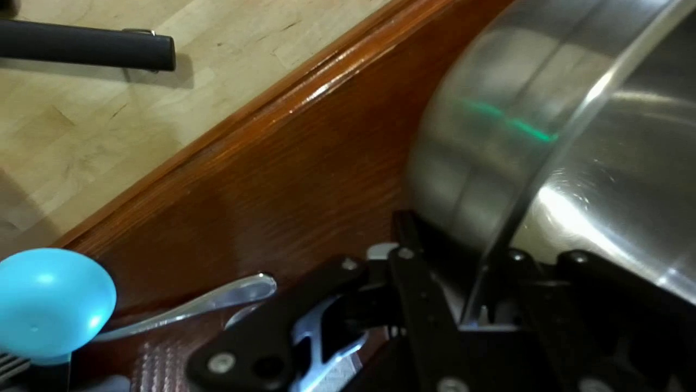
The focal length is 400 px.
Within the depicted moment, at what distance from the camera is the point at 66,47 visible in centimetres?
31.1

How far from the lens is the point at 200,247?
282 mm

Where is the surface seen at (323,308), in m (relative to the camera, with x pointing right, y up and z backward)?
(-0.007, -0.029, -0.103)

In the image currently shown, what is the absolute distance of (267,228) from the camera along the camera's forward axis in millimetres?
291

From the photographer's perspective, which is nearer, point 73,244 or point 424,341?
point 424,341

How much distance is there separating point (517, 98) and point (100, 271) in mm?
266

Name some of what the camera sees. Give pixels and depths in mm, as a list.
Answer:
- light-blue cup (54, 305): 236 mm
- spoon (217, 300): 300 mm

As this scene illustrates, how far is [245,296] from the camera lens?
1.011ft

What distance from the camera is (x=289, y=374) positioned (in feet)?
0.28

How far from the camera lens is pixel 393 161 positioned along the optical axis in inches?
11.62

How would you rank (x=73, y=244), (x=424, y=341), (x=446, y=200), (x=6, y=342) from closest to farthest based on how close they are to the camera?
(x=424, y=341) → (x=446, y=200) → (x=6, y=342) → (x=73, y=244)

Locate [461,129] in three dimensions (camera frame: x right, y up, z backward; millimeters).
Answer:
(37, 23, -134)

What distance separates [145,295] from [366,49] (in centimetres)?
23.1

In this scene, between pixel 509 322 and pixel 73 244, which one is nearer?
pixel 509 322

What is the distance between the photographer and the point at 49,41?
0.31 metres

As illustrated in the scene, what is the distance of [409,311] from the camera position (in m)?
0.09

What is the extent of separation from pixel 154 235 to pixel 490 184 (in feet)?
0.75

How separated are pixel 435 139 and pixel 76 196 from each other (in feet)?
1.28
